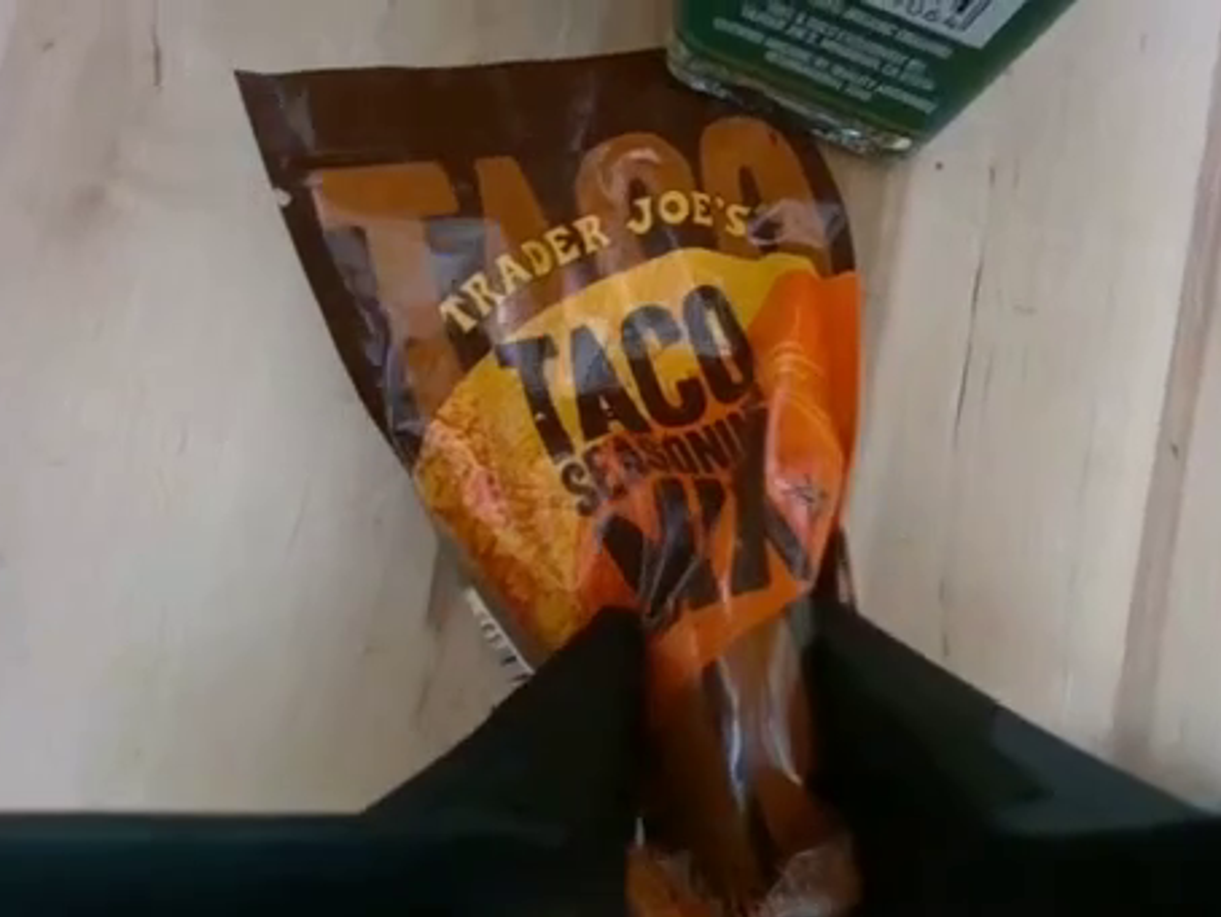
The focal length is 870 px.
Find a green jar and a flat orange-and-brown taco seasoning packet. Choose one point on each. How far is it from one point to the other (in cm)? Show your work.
Green jar: pixel (861, 49), depth ≈ 10.3 cm
Flat orange-and-brown taco seasoning packet: pixel (625, 404), depth ≈ 10.4 cm
Gap in the image plane ≈ 5.1 cm
Depth gap = 10.4 - 10.3 = 0.1 cm
Total distance = sqrt(gap in the image plane^2 + depth gap^2) = sqrt(5.1^2 + 0.1^2) = 5.1 cm
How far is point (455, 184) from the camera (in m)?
0.107
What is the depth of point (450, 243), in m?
0.106
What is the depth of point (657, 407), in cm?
10.4
